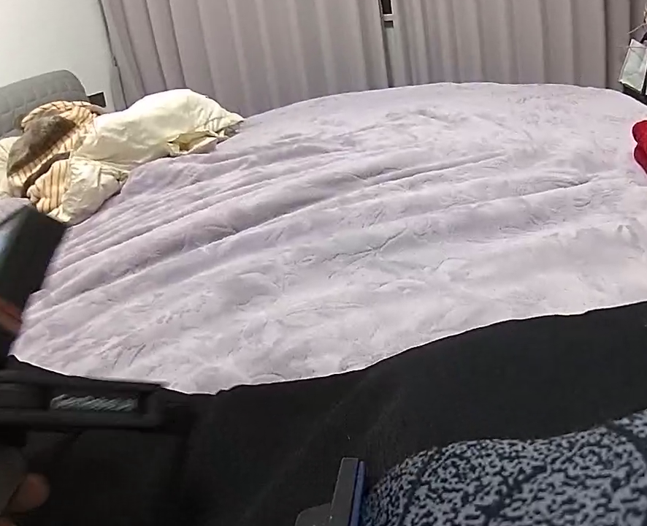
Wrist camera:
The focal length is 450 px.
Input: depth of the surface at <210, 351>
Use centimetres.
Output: approx. 33.3 cm
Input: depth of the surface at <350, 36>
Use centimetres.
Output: approx. 181.3 cm
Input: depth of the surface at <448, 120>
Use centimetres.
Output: approx. 91.4 cm
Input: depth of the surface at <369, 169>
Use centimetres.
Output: approx. 61.6 cm
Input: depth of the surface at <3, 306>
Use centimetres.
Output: approx. 15.8 cm
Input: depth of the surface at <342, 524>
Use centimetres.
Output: approx. 8.3 cm
